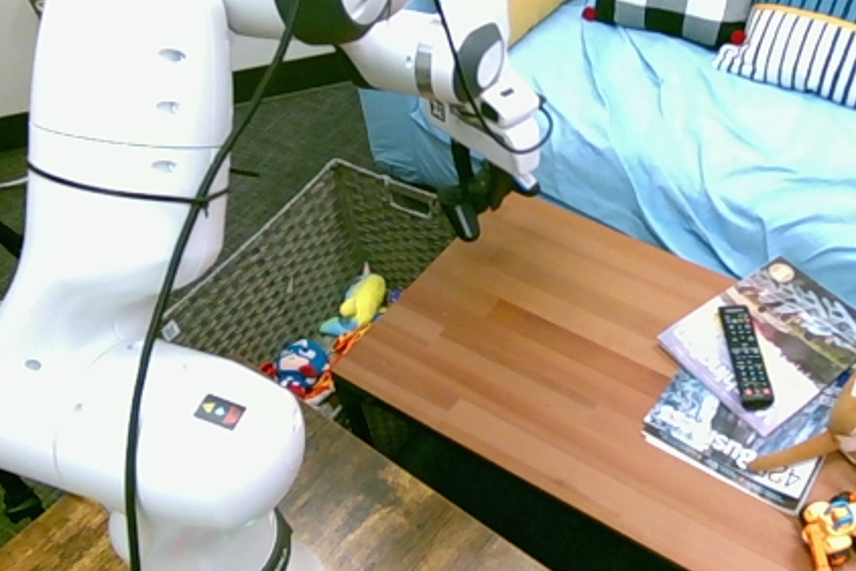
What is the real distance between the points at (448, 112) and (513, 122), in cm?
13.0
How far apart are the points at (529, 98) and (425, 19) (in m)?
0.177
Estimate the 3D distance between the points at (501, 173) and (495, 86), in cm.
14.5
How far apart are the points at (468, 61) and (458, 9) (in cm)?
6.6
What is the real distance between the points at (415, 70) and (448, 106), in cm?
19.8
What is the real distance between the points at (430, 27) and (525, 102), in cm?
17.1
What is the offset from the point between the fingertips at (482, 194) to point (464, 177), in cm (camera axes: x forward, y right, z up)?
-0.7, -2.6, 2.3
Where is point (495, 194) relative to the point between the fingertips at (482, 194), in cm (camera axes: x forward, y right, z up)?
-4.0, 2.0, -0.3
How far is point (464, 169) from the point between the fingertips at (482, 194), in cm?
4.6
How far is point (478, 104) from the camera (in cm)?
105.3
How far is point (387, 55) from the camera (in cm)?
94.4
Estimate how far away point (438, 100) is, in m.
1.152
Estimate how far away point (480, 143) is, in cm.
112.5
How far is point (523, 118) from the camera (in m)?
1.067
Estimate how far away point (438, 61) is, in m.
0.932
